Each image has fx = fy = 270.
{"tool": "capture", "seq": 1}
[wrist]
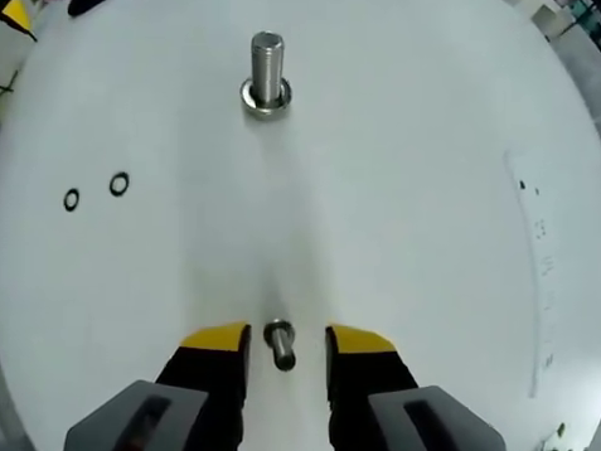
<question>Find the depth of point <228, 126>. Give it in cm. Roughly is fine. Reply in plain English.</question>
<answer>18 cm.</answer>
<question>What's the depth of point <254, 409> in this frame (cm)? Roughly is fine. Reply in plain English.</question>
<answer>Around 15 cm.</answer>
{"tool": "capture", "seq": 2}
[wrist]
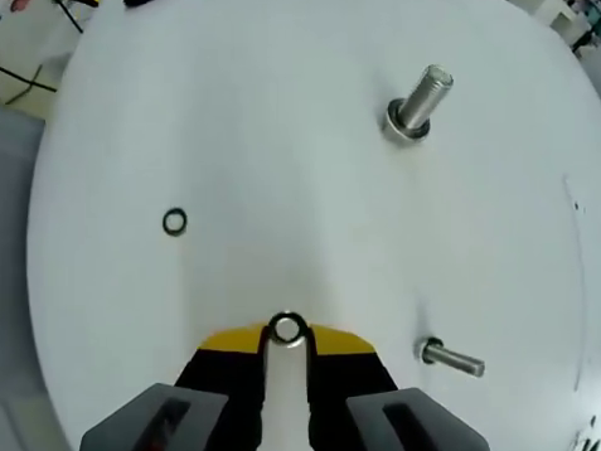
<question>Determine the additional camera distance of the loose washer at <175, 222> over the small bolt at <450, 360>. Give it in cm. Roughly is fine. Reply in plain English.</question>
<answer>4 cm behind.</answer>
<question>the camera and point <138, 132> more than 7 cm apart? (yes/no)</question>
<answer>yes</answer>
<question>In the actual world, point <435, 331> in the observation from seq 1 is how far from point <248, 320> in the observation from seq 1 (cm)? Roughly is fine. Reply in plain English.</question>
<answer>That's roughly 14 cm.</answer>
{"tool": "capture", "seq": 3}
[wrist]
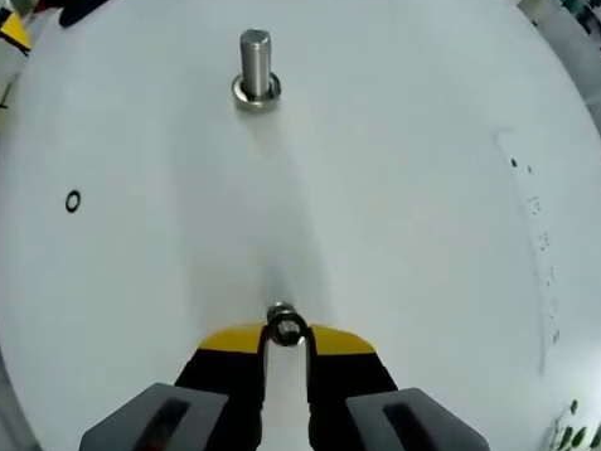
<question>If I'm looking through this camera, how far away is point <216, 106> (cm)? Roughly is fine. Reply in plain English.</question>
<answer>Its depth is about 19 cm.</answer>
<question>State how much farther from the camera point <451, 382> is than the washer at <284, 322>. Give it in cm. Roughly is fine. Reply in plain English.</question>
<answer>Point <451, 382> is 4 cm farther back.</answer>
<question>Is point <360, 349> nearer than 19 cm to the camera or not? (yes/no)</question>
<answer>yes</answer>
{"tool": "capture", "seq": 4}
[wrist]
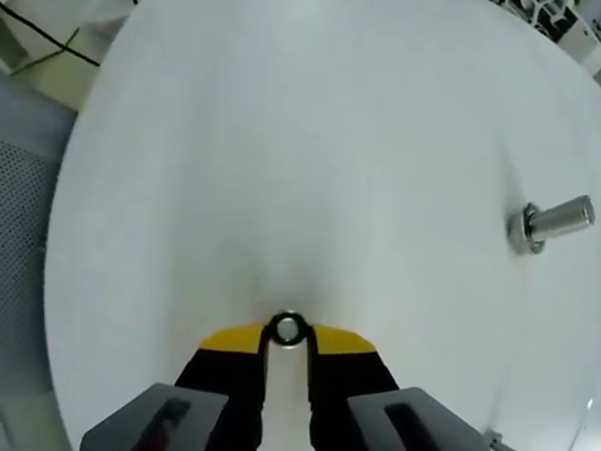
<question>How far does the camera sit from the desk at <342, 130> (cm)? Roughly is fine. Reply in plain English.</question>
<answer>Roughly 15 cm.</answer>
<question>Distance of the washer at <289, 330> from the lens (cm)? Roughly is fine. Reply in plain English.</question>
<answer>Depth: 12 cm.</answer>
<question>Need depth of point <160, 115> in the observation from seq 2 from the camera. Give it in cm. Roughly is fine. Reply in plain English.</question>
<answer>It's about 17 cm away.</answer>
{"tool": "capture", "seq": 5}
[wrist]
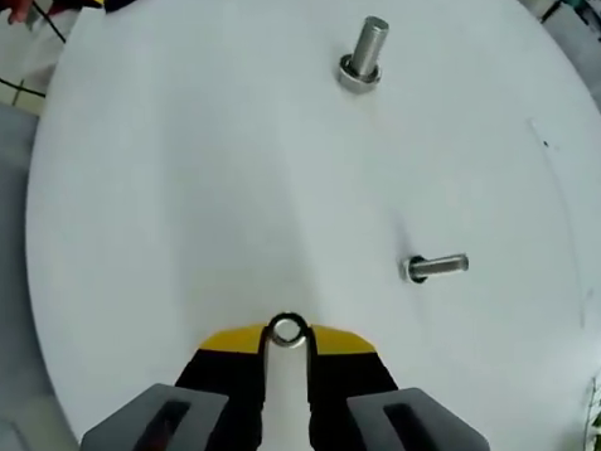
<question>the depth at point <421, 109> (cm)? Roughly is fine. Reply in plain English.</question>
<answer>21 cm, roughly.</answer>
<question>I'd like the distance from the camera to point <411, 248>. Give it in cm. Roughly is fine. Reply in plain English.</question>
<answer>Approximately 18 cm.</answer>
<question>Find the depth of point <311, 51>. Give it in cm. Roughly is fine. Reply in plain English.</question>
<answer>It's about 21 cm away.</answer>
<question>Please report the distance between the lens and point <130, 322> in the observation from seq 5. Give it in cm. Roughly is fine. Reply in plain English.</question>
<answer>The depth is 15 cm.</answer>
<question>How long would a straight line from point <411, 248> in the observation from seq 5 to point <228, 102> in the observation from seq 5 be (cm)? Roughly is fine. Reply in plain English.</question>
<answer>The distance is about 18 cm.</answer>
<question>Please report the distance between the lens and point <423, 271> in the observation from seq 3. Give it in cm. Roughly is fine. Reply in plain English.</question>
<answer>Estimated at 18 cm.</answer>
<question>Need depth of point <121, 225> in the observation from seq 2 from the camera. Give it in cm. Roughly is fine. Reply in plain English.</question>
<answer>15 cm or so.</answer>
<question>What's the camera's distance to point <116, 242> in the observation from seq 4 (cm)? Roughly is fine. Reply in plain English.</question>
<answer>Estimated at 12 cm.</answer>
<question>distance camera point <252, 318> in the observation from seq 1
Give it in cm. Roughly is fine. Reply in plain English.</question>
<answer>That's 16 cm.</answer>
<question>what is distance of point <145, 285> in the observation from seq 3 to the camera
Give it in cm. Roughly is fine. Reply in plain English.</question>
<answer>It's 16 cm away.</answer>
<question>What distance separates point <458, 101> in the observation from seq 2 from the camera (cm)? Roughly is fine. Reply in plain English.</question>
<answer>It's 20 cm away.</answer>
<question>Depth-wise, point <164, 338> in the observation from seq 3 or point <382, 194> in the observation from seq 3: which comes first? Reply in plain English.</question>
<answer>Point <164, 338> in the observation from seq 3 is the nearer one.</answer>
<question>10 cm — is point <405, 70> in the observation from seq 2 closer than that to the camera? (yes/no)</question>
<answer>no</answer>
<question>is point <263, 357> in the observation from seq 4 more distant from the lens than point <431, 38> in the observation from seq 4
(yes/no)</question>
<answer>no</answer>
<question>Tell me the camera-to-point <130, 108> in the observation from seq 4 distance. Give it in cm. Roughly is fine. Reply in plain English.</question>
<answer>I'd estimate 14 cm.</answer>
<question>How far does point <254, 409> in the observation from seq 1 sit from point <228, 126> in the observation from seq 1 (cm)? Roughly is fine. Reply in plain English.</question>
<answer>The distance is about 20 cm.</answer>
